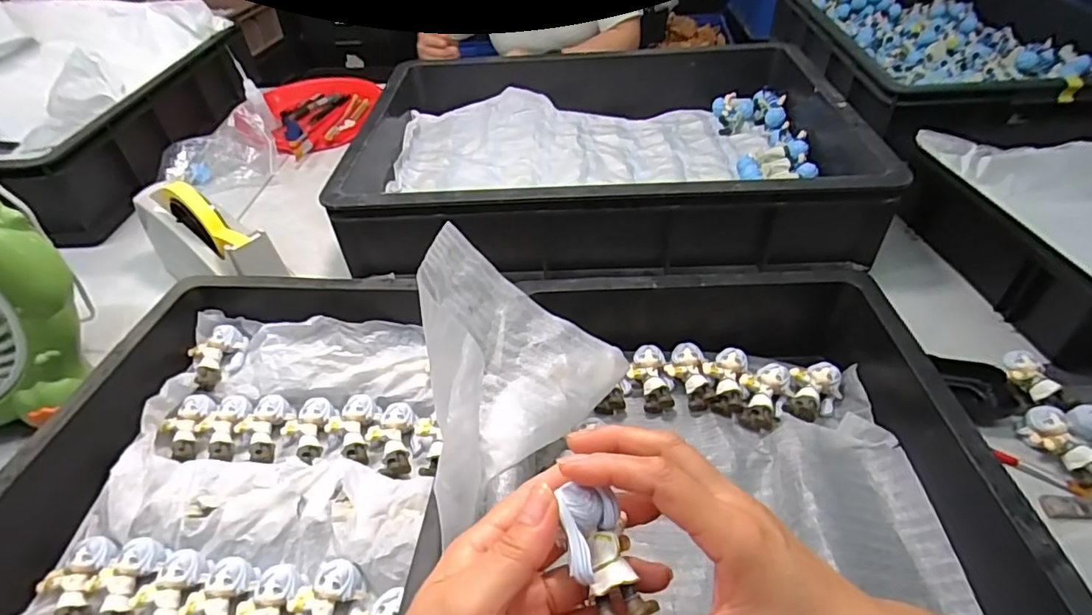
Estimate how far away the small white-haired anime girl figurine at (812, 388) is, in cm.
47.2
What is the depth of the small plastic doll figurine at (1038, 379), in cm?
46.5
